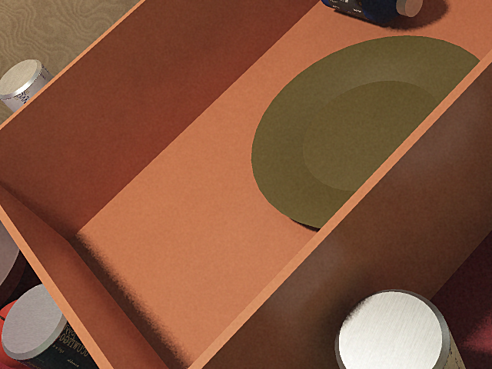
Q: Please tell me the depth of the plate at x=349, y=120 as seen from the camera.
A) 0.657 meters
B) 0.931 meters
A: A
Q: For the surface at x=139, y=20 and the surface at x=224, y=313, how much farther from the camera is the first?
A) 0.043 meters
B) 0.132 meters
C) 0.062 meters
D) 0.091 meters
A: D
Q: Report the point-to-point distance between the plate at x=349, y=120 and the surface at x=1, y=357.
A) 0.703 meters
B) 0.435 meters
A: B
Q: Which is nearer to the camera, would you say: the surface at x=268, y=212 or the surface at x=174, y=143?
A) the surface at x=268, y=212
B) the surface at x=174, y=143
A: A
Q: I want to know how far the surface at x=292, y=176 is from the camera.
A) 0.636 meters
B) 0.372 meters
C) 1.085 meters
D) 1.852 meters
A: A
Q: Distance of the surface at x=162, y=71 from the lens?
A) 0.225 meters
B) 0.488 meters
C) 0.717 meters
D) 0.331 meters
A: C
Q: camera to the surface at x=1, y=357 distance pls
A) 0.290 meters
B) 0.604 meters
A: B
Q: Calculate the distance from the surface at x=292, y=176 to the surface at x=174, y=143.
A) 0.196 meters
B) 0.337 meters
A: A
